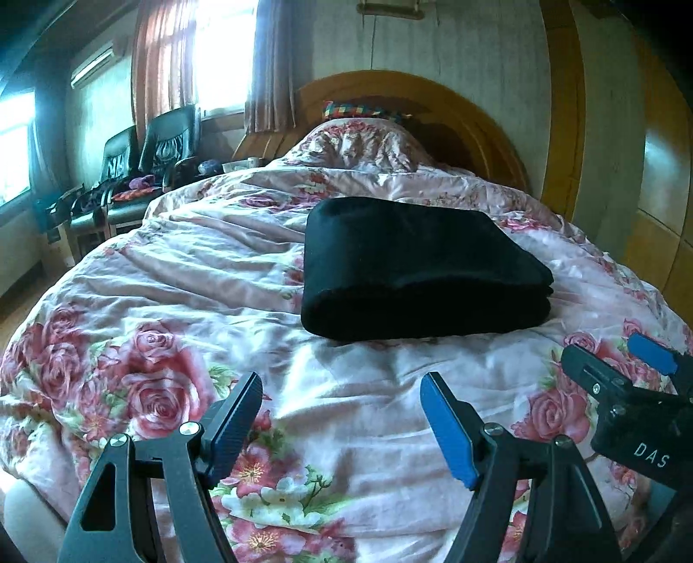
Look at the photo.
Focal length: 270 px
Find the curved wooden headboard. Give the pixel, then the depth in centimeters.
433,108, 142 cm
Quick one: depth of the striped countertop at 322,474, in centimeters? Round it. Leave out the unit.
not in view
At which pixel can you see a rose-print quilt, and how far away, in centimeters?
173,303, 26 cm
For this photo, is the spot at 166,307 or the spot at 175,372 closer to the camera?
spot at 175,372
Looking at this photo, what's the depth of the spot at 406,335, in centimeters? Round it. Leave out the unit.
25
